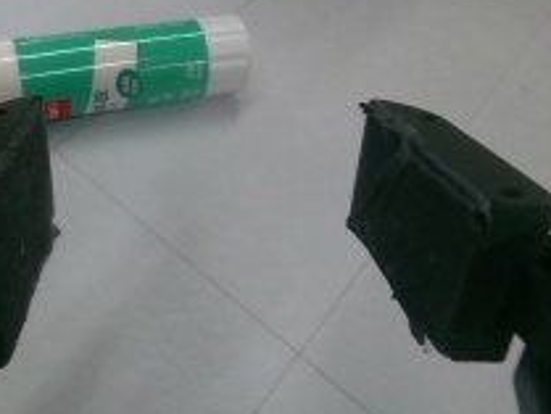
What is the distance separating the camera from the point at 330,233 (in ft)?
0.578

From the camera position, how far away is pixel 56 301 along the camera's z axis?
0.141 meters

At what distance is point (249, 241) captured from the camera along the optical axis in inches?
6.58

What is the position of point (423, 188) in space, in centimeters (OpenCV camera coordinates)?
(2.2, -0.3, 9.2)

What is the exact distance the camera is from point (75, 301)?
14.3 cm

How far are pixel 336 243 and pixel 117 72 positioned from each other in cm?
8.1

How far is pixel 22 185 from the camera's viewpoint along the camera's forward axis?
0.091m

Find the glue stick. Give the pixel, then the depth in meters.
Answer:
(88, 72), 0.157 meters

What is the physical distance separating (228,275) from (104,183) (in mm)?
45

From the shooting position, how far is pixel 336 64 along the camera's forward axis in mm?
215

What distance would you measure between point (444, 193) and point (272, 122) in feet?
0.365

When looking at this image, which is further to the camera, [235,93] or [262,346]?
[235,93]

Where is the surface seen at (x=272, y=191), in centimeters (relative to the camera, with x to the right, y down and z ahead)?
(-0.2, -0.5, 17.8)

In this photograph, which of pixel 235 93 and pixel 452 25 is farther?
pixel 452 25

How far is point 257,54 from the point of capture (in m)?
0.208

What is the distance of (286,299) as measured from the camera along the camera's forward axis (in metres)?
0.161

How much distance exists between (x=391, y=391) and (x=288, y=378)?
0.027 meters

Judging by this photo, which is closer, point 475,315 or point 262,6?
point 475,315
